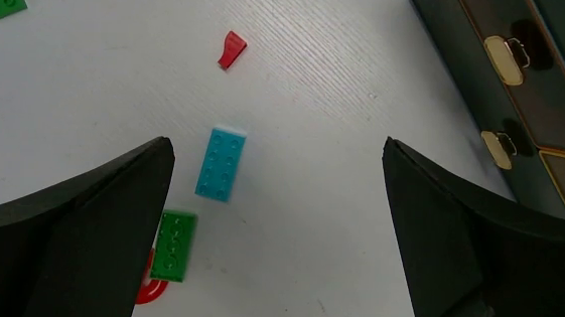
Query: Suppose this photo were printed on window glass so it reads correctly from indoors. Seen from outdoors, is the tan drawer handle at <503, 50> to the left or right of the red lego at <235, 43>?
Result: left
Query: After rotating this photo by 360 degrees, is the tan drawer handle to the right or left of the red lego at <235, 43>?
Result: right
